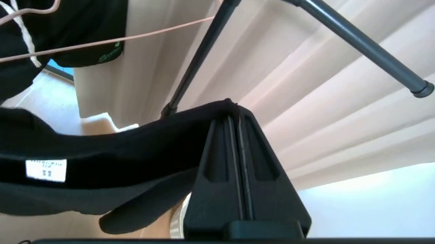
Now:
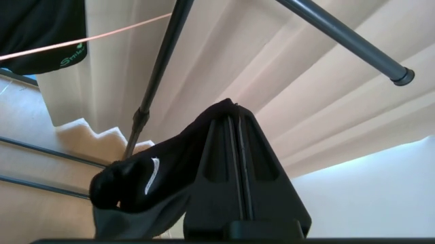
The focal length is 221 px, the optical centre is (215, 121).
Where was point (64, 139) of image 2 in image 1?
[88, 131]
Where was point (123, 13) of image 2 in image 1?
[159, 17]
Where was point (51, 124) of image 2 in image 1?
[78, 115]
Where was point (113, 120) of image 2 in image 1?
[135, 116]
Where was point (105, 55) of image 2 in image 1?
[138, 54]
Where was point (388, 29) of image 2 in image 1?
[412, 46]
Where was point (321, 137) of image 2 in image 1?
[337, 149]
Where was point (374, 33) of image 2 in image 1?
[398, 49]
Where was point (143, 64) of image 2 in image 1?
[171, 65]
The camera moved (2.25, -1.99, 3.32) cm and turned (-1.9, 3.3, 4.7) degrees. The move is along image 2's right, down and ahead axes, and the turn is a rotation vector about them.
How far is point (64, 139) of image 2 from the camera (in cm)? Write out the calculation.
Match in image 1: (88, 131)
Lens distortion: small
With the camera's turn undone = (88, 131) rotated by (1.9, -3.3, -4.7) degrees = (72, 135)
Disparity in x = 72 - 64 = 8 px, too small to triangulate
Estimated depth ≈ 108.9 cm
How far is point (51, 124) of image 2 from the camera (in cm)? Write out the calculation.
Match in image 1: (78, 115)
Lens distortion: small
With the camera's turn undone = (78, 115) rotated by (1.9, -3.3, -4.7) degrees = (59, 120)
Disparity in x = 59 - 51 = 8 px, too small to triangulate
Estimated depth ≈ 109.0 cm
